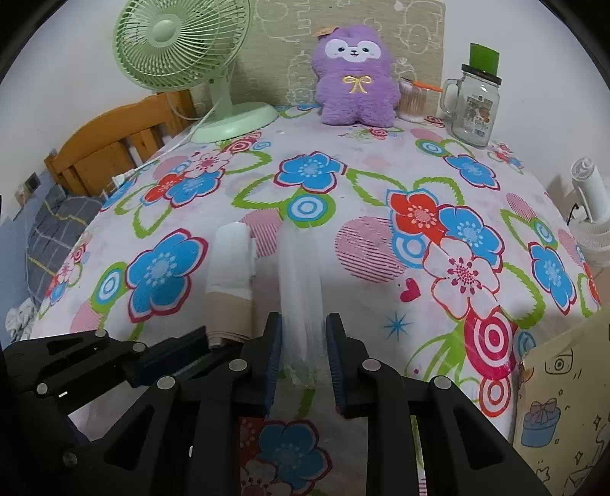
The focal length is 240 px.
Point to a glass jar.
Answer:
[475, 107]

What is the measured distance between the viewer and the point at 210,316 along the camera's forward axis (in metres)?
0.128

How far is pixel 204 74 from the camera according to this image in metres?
0.232

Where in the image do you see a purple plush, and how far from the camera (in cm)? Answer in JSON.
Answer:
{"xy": [357, 76], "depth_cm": 26.6}

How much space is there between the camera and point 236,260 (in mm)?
159

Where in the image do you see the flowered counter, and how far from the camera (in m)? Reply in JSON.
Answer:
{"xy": [381, 160], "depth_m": 0.247}

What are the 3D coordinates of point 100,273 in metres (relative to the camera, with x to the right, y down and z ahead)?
(-0.213, 0.013, 0.179)

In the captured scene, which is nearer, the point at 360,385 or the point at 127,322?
the point at 360,385

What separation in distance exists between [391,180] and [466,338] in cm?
16.9

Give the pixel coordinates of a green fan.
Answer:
(183,42)

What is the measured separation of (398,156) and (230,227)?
219 millimetres

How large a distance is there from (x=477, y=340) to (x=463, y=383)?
0.032 m

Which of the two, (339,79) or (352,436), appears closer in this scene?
(352,436)

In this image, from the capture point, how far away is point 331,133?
0.304m

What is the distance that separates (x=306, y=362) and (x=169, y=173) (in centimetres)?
31.2

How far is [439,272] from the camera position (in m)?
0.151

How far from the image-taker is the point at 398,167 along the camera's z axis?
0.777ft

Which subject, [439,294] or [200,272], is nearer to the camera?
[439,294]

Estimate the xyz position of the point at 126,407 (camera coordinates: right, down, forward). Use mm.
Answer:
(-122, 101, 103)

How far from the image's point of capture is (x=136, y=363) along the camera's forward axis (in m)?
0.087

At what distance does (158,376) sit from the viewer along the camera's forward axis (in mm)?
93
